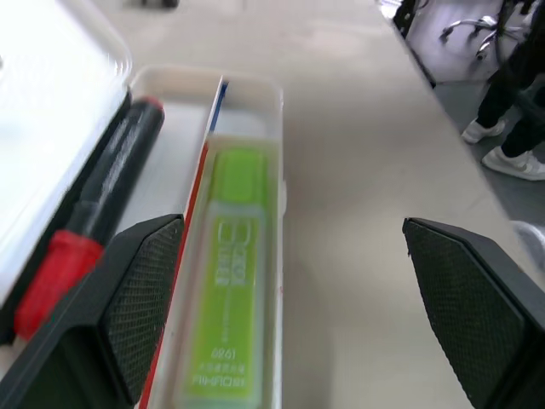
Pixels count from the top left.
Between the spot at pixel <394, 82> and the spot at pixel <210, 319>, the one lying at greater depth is the spot at pixel <394, 82>.
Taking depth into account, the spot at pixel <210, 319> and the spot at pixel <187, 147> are 3.7 in apart.
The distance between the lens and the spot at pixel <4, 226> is 4.0 in.
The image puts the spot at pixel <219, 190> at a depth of 5.7 in.
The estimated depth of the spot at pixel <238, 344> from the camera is 4.1 in.
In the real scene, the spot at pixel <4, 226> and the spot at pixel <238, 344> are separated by 3.2 in, point to point.
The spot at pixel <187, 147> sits 6.7 in from the camera.
